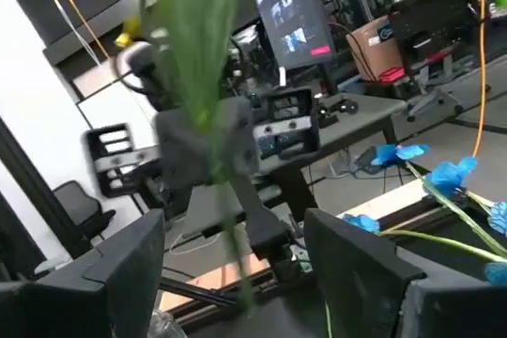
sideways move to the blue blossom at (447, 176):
right 15 cm
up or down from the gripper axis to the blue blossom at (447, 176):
down
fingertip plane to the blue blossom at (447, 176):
9 cm
